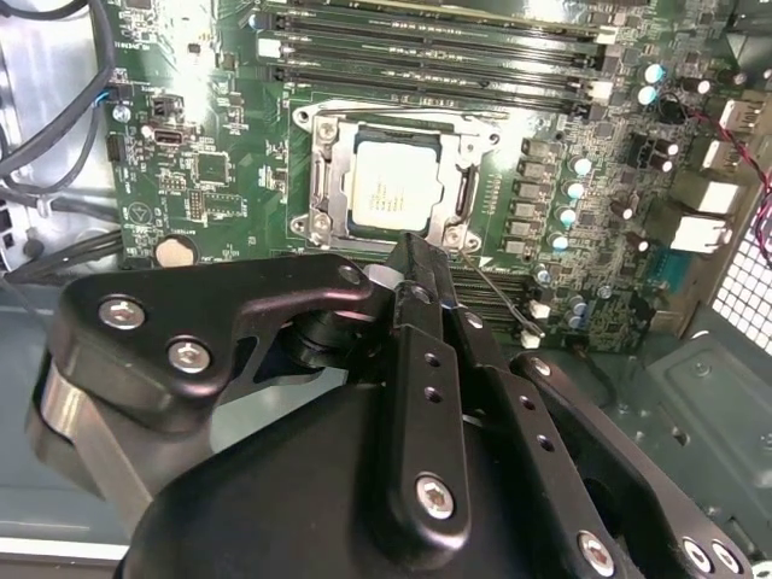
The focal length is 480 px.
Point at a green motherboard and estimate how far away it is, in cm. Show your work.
Location: (513, 132)
Opposite edges: (115, 175), (700, 175)
Span in the image = 700 − 115 = 585 px
True span ≈ 29.6 cm
Depth = focal length × true span / span in the image = 480 × 29.6 / 585 = 24.3 cm
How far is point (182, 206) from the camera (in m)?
0.255
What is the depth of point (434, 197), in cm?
24.6
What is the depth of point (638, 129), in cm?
23.7
